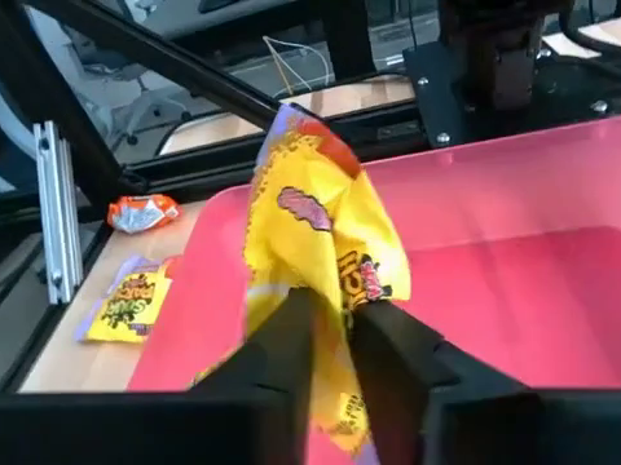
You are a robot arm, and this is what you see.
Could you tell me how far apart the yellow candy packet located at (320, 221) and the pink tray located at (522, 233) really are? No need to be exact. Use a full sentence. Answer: A straight line from the yellow candy packet located at (320, 221) to the pink tray located at (522, 233) would be 204 mm long.
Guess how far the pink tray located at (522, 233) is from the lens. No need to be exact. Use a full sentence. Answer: The range from the camera to the pink tray located at (522, 233) is 258 mm.
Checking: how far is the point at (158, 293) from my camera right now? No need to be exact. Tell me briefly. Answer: The point at (158, 293) sits 288 mm from the camera.
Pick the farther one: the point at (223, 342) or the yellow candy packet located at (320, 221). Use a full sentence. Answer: Depth comparison of the point at (223, 342) and the yellow candy packet located at (320, 221): the farther is the point at (223, 342).
